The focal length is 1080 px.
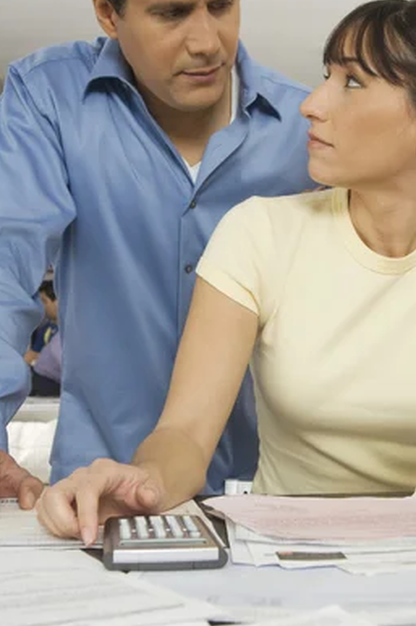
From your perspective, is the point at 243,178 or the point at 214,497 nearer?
the point at 214,497

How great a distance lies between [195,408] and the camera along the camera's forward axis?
1354mm

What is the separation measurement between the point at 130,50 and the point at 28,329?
1.58 ft

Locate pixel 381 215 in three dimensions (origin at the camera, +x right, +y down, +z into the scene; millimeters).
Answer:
(244, -137, 1510)

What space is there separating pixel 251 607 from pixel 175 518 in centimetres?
28

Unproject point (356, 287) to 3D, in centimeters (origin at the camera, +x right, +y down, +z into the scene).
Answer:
(20, -4, 146)

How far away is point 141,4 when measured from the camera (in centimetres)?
166

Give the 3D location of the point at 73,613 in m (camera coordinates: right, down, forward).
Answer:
(-0.08, 0.19, 0.69)

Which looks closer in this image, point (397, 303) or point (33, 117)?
point (397, 303)

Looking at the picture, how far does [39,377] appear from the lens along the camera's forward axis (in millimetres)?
5328

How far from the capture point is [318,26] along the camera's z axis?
6.46 meters

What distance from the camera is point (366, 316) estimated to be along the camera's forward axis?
1440 mm

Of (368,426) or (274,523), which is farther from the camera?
(368,426)

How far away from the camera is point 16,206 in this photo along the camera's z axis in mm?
1663

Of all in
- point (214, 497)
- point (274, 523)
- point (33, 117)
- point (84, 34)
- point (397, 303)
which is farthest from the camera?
point (84, 34)

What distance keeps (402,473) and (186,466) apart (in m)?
0.32

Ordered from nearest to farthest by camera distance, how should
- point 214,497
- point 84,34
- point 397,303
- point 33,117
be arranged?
point 214,497
point 397,303
point 33,117
point 84,34

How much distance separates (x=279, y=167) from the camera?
72.6 inches

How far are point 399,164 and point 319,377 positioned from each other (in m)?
0.33

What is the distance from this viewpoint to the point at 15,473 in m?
1.23

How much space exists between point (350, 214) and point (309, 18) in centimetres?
503

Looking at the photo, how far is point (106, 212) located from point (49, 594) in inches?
42.9

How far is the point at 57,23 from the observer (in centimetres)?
645
